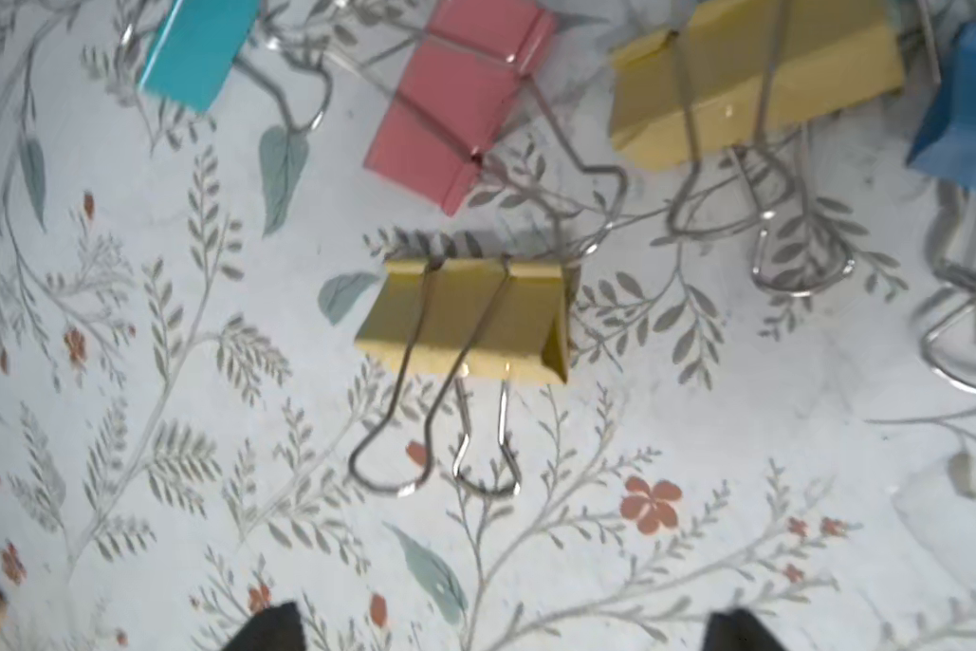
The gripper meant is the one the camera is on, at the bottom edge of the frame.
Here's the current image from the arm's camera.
up or down in the cam view to aim at the teal clip at (216,2) -> up
The yellow clip at (842,62) sideways from the fingers: how far? -> 5.6 centimetres to the right
For alignment with the teal clip at (216,2), would you move the gripper left or right? -> left
